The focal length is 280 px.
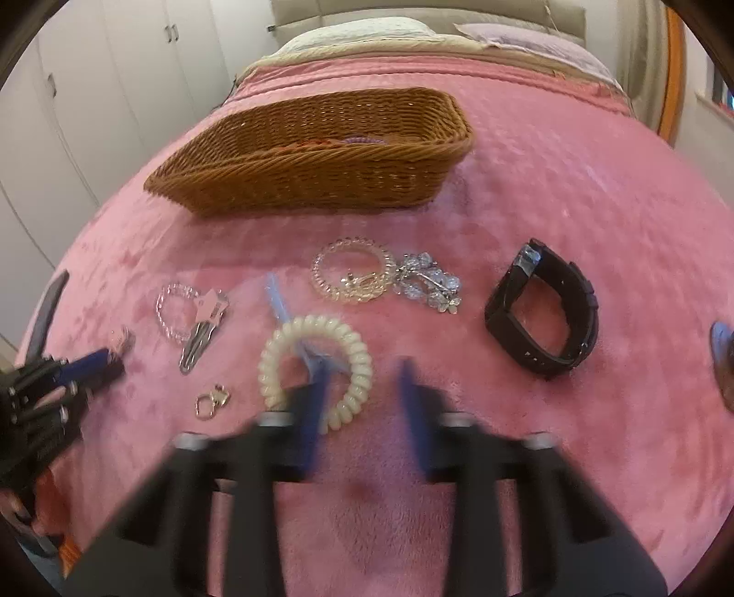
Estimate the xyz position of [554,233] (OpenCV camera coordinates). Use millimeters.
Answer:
(141, -49, 173)

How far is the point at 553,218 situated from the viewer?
0.601ft

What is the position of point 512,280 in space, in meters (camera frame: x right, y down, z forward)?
(0.068, -0.009, 0.119)

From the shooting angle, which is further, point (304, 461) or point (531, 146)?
point (531, 146)

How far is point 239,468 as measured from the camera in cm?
5.6

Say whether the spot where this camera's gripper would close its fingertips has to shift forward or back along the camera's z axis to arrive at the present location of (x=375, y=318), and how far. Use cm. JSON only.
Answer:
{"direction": "forward", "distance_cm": 2.0}

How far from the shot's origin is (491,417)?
0.110 m

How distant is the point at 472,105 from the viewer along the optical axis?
1.249 feet

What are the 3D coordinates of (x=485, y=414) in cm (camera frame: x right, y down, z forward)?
(5.4, 5.2, 11.1)

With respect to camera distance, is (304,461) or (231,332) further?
(231,332)

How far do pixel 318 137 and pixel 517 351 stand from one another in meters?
0.303

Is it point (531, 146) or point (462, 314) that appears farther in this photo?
point (531, 146)

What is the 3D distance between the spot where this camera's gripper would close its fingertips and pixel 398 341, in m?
0.024

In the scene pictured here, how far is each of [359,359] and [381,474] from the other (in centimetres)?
5.2

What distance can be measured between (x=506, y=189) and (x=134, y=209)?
490 millimetres

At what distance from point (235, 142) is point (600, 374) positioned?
42.7cm

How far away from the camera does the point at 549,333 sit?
13.1 cm

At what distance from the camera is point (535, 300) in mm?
145

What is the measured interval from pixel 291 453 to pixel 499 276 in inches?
5.72

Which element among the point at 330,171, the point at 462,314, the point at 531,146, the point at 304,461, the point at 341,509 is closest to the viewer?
the point at 304,461

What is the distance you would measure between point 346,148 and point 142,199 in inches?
15.25

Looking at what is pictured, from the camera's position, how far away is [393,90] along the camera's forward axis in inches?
9.87

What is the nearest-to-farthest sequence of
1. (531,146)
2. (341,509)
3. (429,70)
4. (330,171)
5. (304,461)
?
(304,461), (341,509), (330,171), (531,146), (429,70)

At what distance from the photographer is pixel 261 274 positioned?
180 mm

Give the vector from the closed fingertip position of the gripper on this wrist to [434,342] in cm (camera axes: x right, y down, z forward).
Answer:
(3.3, -1.5, 0.8)

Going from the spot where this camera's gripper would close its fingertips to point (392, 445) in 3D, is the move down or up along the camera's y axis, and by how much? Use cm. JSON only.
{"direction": "down", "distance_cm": 2.6}

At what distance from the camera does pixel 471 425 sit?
7.6cm
